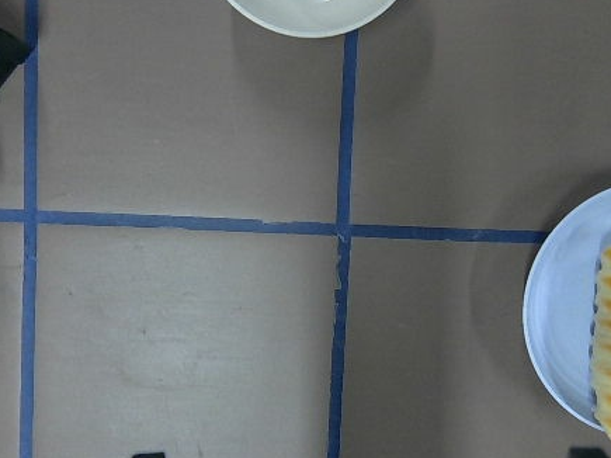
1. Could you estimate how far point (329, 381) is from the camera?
approximately 516 mm
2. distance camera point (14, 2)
approximately 490 mm
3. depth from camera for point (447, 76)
approximately 501 mm
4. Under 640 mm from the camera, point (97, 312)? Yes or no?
yes
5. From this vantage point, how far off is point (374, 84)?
approximately 500 mm
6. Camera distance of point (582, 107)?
approximately 506 mm
